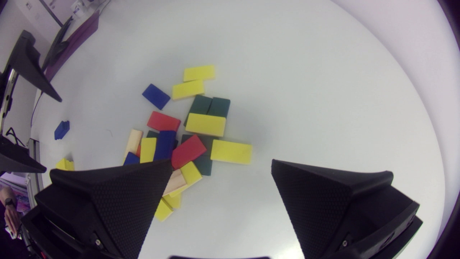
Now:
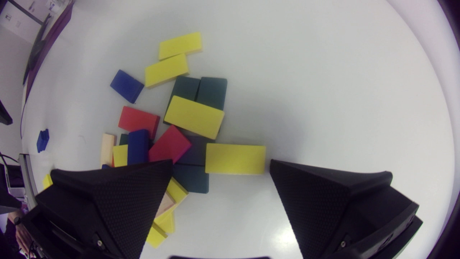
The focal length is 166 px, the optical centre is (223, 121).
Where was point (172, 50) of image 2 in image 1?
[194, 76]
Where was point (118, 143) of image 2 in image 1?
[144, 137]
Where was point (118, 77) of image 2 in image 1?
[149, 89]
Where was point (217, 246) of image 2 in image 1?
[212, 222]
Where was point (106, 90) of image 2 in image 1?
[138, 97]
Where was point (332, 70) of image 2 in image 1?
[306, 97]
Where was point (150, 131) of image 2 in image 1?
[173, 131]
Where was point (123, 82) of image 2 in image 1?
[153, 94]
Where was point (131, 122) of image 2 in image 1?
[158, 123]
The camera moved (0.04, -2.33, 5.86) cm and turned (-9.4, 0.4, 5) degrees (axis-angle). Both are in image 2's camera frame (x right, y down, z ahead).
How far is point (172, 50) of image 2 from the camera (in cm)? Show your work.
In image 1: (194, 76)
Lens distortion: too large to triangulate
Depth by eye ≈ 13.6 cm
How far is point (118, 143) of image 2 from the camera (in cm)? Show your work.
In image 1: (144, 137)
Lens distortion: too large to triangulate
Depth by eye ≈ 13.5 cm
